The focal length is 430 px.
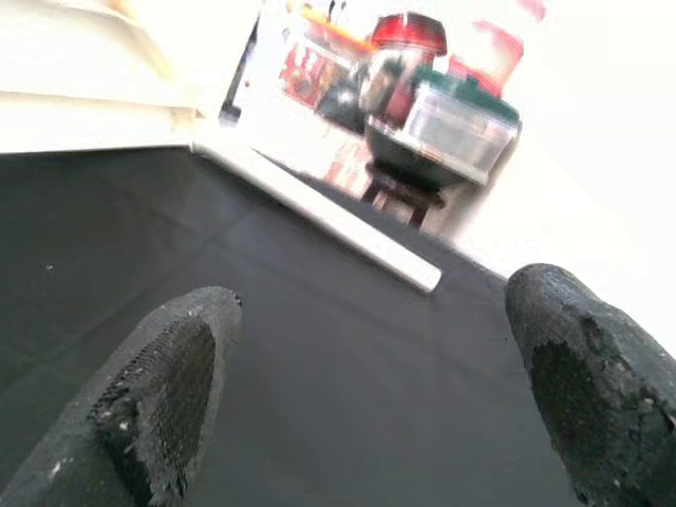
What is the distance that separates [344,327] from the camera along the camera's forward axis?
403 millimetres

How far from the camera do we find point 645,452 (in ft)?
0.199

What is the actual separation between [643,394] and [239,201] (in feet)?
1.666

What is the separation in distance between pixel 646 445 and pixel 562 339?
1.9 centimetres

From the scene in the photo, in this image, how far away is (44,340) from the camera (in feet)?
0.809

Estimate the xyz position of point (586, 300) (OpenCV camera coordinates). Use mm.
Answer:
(44, 9, 75)

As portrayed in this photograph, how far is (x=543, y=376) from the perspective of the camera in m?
0.081

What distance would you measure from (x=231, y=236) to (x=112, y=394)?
406 millimetres

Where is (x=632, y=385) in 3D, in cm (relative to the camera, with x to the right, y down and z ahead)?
(4.4, 2.0, 6.3)

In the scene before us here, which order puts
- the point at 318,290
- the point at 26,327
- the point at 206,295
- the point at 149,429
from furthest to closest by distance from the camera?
the point at 318,290 → the point at 26,327 → the point at 206,295 → the point at 149,429

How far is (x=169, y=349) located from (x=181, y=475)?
23 mm

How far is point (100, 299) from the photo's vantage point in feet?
0.979

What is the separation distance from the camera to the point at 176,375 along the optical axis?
0.226ft

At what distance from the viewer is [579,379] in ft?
0.231

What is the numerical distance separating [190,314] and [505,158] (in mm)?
1059

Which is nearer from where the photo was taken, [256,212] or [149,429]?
[149,429]

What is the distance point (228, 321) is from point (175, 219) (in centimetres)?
37.1

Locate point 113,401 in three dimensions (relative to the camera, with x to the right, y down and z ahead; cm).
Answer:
(-3.2, 2.2, 6.0)

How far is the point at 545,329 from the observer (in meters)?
0.080

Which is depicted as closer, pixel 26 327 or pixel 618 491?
pixel 618 491

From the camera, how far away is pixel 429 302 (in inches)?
20.80

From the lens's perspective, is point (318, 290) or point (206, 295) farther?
point (318, 290)

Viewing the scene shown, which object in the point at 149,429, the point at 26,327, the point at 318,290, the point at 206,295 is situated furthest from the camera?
the point at 318,290
